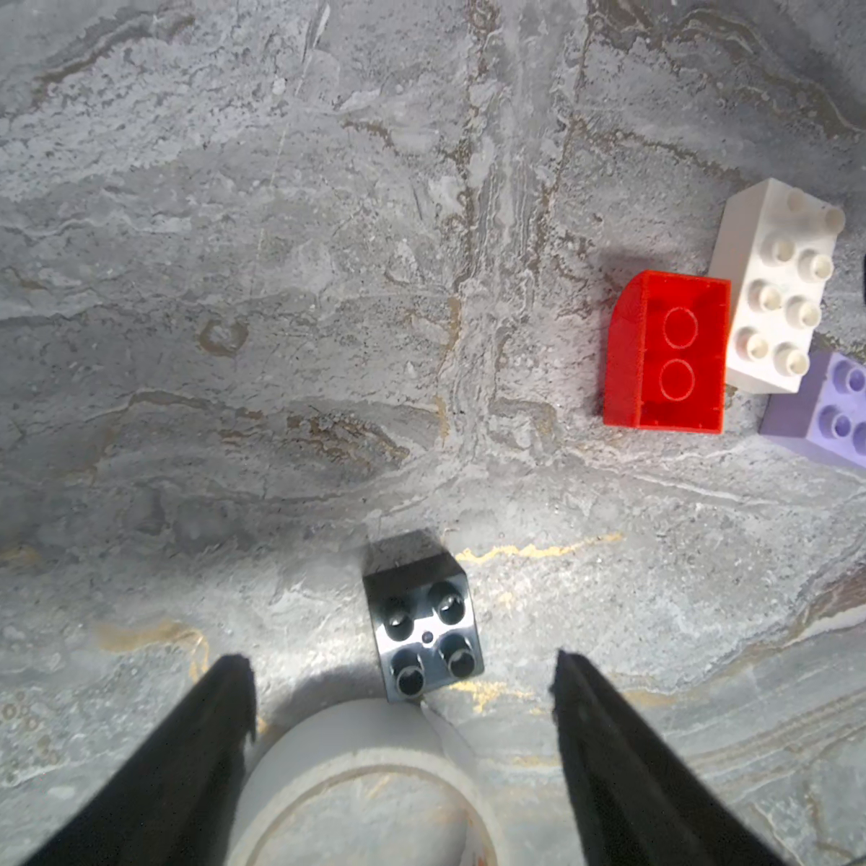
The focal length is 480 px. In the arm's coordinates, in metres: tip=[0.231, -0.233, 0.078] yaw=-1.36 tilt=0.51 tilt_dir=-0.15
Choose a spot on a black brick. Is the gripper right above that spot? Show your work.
Black brick: pixel (425, 625)
Where the gripper would land: (368, 578)
Offset right in the image ≈ 0.017 m
Offset up in the image ≈ -0.012 m
Image right, in the arm's axes = (cos(yaw), sin(yaw)) = (cos(-1.36), sin(-1.36)) = (0.209, -0.978)
Image up, in the arm's axes = (-sin(yaw), cos(yaw)) = (0.978, 0.209)
Move = offset right × image right + offset up × image up = 0.017 × (0.209, -0.978) + (-0.012) × (0.978, 0.209) = (-0.008, -0.019) m
Goal = tip + move = (0.231, -0.233) + (-0.008, -0.019) = (0.223, -0.252) m
Distance to move = √((-0.008)² + (-0.019)²) = 0.021 m
Lined up (within 0.02 m)? 0.021 ≥ 0.02, so no
